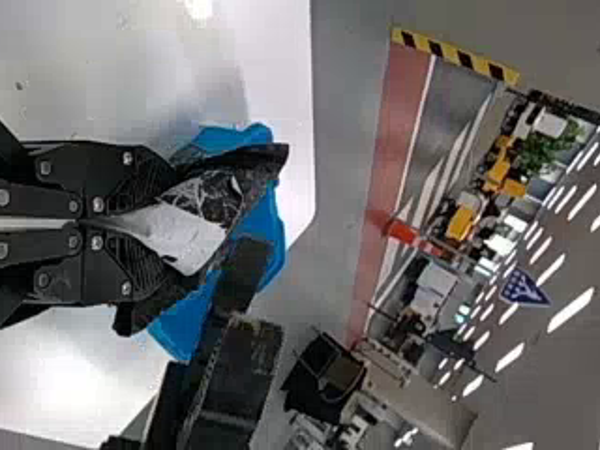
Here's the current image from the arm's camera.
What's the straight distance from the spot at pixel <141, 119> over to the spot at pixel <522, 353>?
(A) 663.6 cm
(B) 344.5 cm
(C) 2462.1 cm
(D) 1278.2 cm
(A) 663.6 cm
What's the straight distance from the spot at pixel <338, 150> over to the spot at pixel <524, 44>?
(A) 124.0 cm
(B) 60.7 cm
(A) 124.0 cm
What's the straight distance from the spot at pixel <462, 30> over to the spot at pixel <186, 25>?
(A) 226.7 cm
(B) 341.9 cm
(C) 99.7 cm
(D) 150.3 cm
(A) 226.7 cm
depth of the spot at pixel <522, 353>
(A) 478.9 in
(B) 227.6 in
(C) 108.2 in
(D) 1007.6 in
(B) 227.6 in
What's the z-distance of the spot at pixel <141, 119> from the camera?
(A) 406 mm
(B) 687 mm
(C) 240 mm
(A) 406 mm
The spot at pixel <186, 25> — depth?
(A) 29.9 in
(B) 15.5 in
(B) 15.5 in
